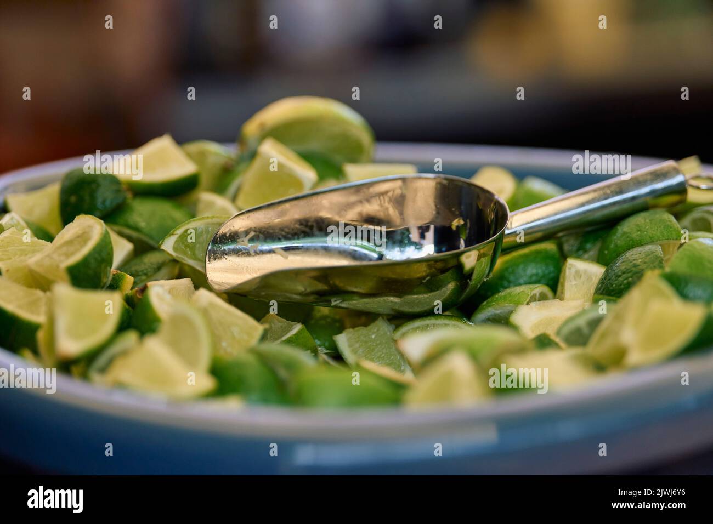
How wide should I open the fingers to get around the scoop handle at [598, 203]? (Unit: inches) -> 0.6 in
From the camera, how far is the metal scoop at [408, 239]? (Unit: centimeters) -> 39.8 cm
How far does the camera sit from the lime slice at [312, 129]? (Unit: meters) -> 0.467 m
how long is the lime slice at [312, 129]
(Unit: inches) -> 2.3 in
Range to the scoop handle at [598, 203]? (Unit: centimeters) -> 40.0 cm
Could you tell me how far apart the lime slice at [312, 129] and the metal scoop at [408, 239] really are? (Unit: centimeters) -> 9.4 cm
